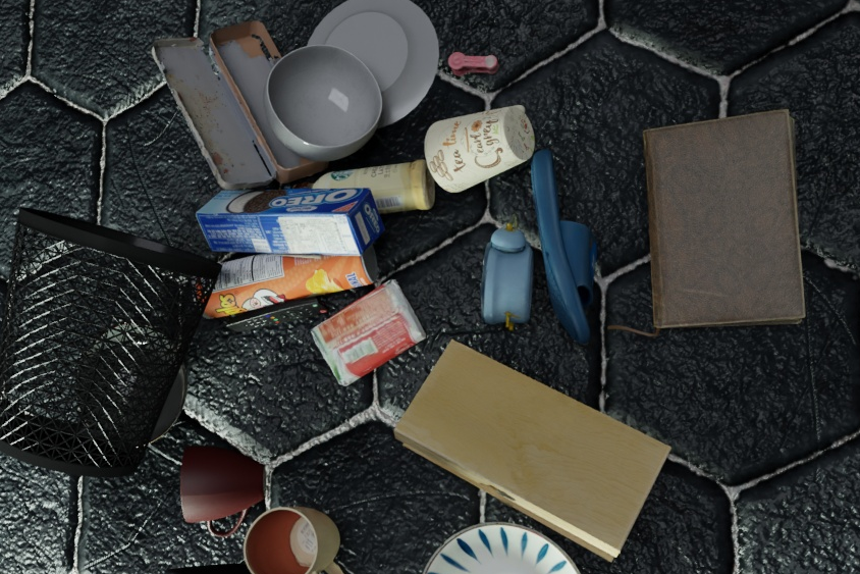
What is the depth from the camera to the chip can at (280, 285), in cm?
109.1
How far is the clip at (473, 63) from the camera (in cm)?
107.1
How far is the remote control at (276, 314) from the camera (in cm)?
110.2
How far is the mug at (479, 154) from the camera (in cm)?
102.6
